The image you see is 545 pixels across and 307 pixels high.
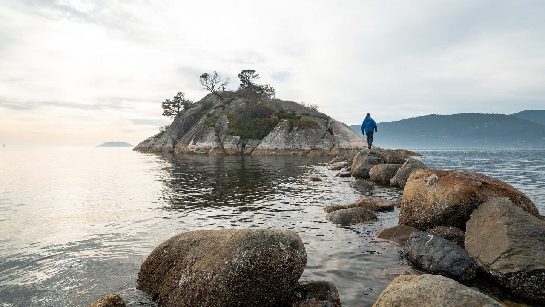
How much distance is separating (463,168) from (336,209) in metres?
25.2

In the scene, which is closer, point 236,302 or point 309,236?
point 236,302

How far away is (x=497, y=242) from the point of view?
18.2 ft

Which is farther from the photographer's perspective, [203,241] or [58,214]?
[58,214]

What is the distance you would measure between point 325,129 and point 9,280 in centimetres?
6440

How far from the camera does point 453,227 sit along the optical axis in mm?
7469

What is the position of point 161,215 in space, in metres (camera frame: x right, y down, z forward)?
(-4.77, 2.65, 10.94)

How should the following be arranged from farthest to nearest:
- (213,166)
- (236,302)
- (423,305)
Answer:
(213,166) > (236,302) > (423,305)

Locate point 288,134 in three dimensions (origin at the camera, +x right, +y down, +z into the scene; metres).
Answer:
(4.00, -4.73, 62.34)

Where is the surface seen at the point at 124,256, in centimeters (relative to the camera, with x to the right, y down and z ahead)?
(-405, 282, 700)

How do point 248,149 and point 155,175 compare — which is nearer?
point 155,175

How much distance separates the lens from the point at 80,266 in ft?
21.3

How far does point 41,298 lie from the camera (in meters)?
5.07

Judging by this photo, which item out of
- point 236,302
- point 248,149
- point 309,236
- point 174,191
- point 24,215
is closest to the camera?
point 236,302

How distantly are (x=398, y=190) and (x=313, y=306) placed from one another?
43.7ft

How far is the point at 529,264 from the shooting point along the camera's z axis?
4.83 m

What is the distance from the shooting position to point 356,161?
23812 millimetres

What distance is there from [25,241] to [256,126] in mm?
59783

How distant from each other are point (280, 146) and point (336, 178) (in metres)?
38.4

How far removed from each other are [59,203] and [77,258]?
9004 mm

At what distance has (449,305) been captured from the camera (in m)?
2.68

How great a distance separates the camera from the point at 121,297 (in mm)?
4312

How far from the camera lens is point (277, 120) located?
222ft
